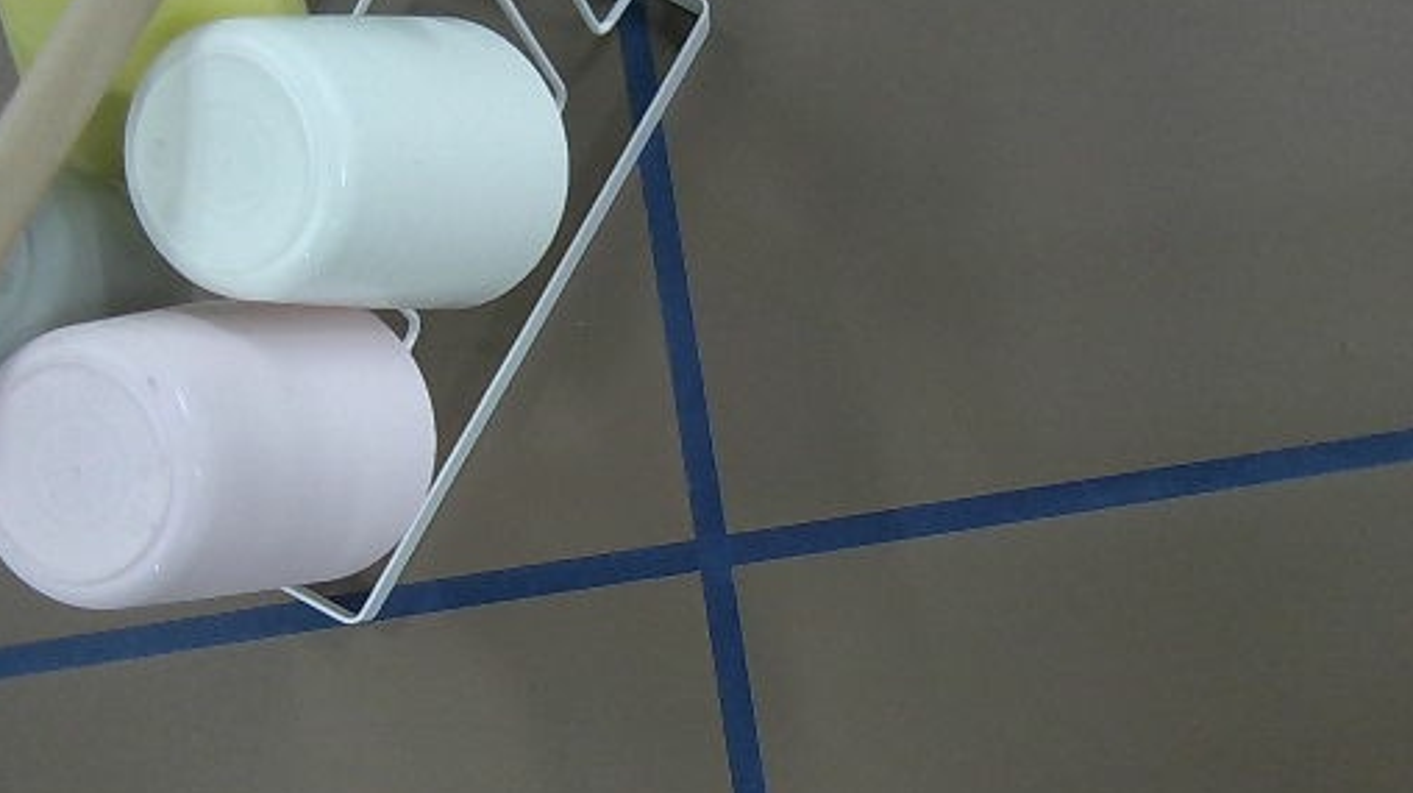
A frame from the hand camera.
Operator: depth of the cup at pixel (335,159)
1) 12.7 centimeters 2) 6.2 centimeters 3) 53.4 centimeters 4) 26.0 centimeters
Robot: 4) 26.0 centimeters
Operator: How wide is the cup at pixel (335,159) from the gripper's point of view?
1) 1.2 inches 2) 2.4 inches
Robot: 2) 2.4 inches
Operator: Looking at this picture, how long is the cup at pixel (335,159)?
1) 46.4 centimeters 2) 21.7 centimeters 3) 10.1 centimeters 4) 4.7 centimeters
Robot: 3) 10.1 centimeters
